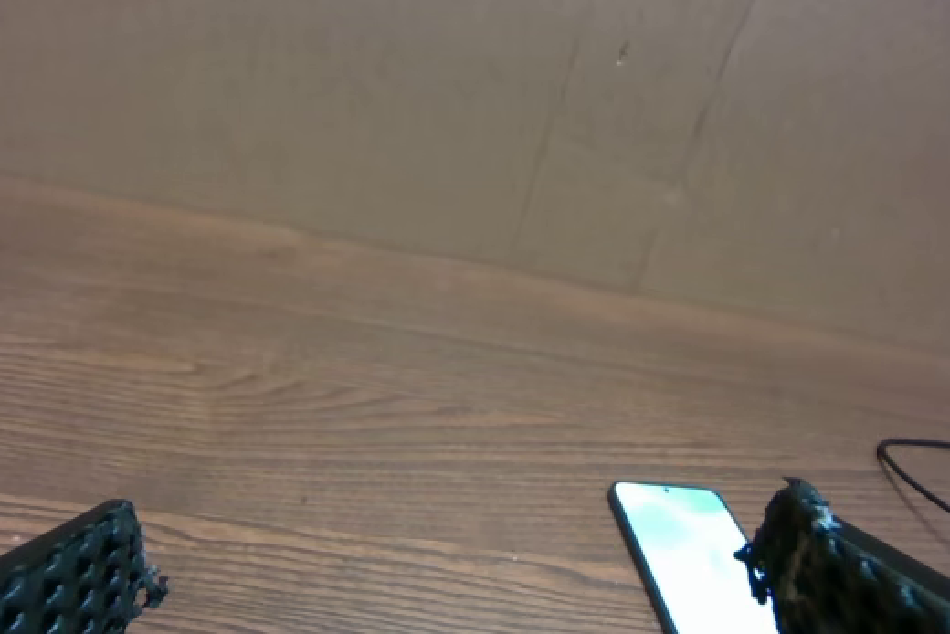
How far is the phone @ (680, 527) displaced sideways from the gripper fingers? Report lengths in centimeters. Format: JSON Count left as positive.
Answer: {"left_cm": -14.1}
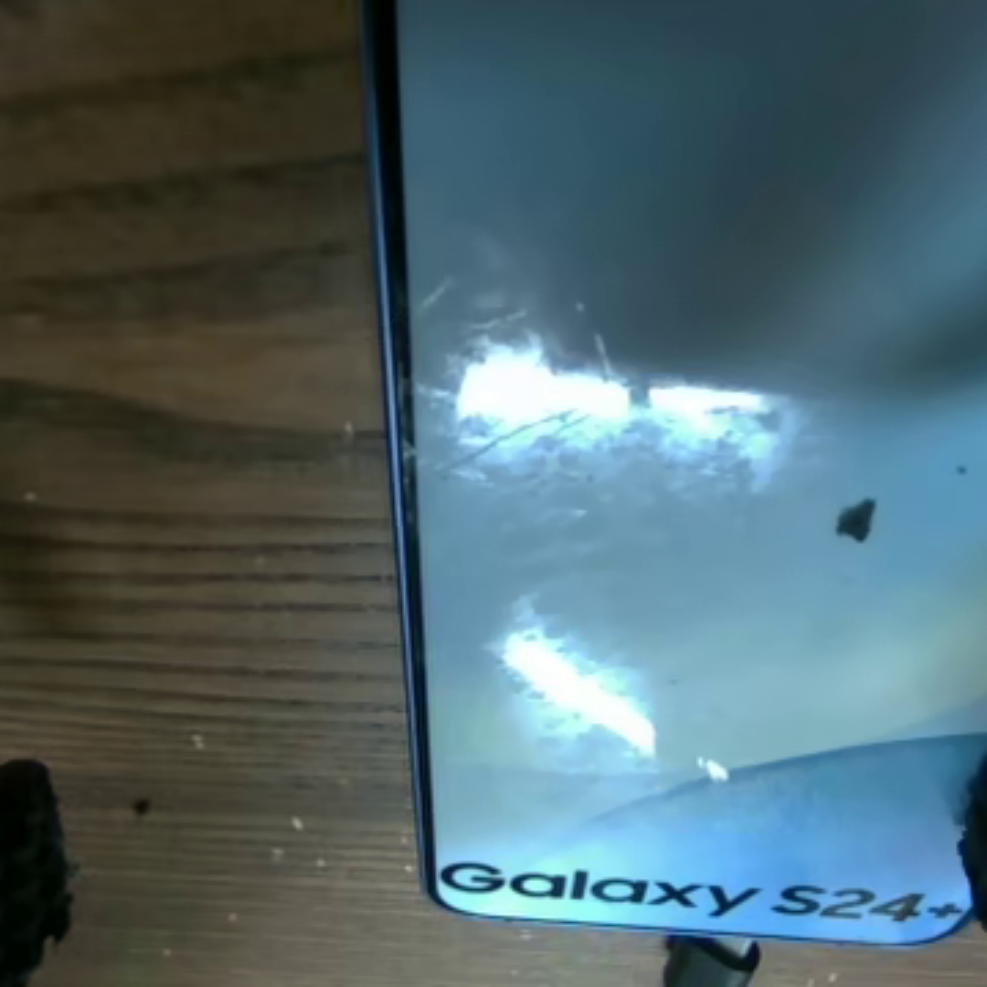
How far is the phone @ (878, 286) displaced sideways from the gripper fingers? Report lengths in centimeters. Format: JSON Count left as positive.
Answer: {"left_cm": -2.7}
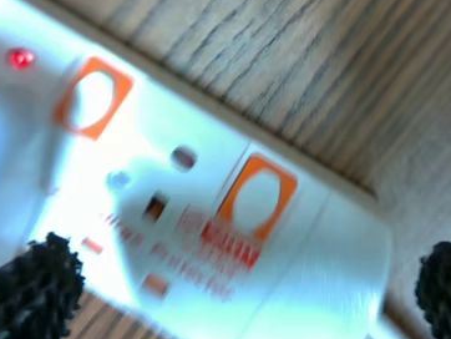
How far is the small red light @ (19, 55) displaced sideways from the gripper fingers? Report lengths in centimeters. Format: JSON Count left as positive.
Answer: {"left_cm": 6.7}
